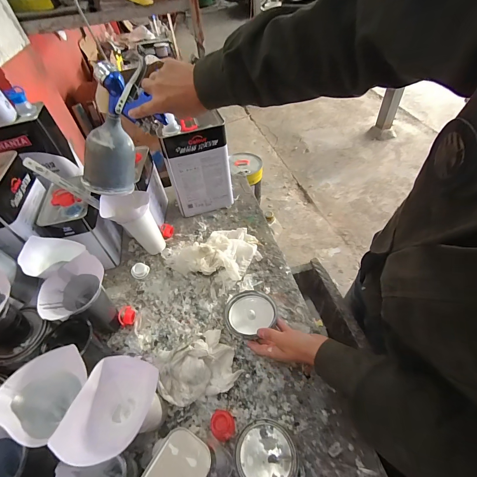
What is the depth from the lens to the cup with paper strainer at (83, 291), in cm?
54.9
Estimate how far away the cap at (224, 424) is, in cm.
46.8
